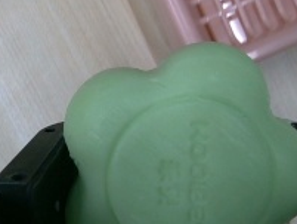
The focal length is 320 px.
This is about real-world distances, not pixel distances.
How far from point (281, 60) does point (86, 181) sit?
133mm

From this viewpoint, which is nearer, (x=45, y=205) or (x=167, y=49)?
(x=45, y=205)

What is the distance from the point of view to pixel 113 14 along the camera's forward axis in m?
0.17

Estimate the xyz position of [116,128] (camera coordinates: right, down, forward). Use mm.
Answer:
(-7, 3, 68)

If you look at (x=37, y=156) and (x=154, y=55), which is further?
(x=154, y=55)

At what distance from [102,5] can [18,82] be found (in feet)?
0.19

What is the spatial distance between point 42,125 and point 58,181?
3.88 inches

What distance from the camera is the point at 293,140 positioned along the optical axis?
0.08 metres

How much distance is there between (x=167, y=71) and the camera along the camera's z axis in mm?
72

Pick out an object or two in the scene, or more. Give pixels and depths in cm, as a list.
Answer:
- green flower-shaped soap [188,171]: 6.7 cm

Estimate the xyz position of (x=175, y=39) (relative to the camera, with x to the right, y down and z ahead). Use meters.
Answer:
(0.012, -0.033, 0.146)

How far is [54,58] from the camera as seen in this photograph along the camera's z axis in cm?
16.6

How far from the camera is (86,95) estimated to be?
7.1 cm

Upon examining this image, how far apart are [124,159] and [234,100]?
27 mm

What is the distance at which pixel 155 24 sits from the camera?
165 mm

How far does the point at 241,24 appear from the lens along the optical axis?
0.531 feet

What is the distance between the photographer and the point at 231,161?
0.220 feet
